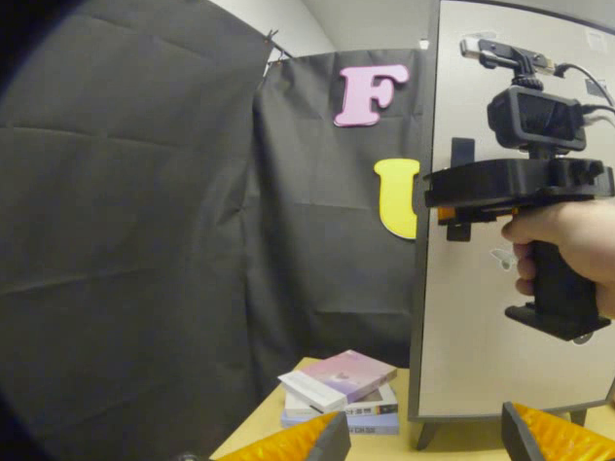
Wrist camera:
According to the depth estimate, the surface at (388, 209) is 0.998 m from the camera.
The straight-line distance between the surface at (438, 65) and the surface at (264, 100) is 0.965 m.
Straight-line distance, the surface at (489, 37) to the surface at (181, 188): 0.936 m.
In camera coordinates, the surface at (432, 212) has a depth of 0.394 m.
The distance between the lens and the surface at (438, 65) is 0.390 m.
